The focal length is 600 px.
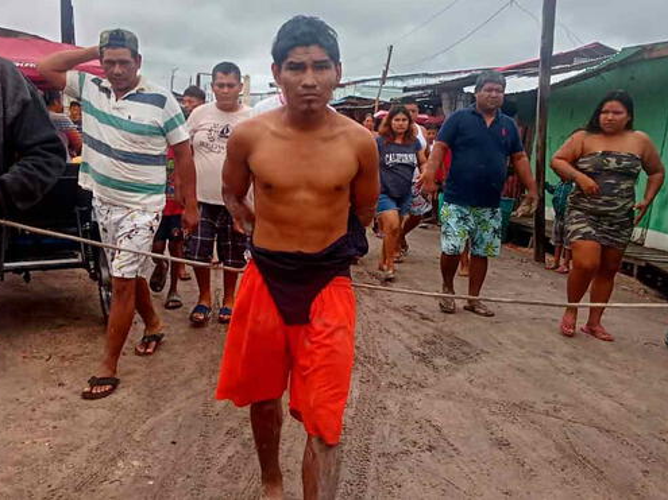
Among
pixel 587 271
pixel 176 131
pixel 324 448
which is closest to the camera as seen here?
pixel 324 448

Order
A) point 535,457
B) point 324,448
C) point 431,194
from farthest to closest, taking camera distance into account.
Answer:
point 431,194 → point 535,457 → point 324,448

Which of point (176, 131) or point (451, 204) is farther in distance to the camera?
point (451, 204)

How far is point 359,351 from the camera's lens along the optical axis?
4406mm

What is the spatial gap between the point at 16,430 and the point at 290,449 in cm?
138

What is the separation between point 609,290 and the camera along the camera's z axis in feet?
16.7

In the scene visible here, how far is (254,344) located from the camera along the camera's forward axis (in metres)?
2.22

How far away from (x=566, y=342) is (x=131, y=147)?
3615 mm

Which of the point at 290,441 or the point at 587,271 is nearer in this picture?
the point at 290,441

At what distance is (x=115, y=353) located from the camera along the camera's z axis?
3.55m

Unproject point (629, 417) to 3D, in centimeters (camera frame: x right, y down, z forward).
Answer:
(173, 98, 361)

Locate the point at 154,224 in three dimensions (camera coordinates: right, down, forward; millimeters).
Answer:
(-1113, -159, 3663)

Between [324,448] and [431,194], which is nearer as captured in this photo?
[324,448]

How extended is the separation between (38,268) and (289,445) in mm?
2513

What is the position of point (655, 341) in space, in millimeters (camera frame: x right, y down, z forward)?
(2676, 766, 5147)

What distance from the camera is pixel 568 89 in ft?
34.9

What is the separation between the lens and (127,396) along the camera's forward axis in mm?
3418

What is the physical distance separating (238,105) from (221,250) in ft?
3.87

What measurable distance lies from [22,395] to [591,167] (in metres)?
4.41

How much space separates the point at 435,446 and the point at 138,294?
2.21 meters

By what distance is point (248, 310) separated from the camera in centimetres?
224

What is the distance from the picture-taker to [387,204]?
6.56m

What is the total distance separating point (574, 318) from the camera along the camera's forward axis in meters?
5.04
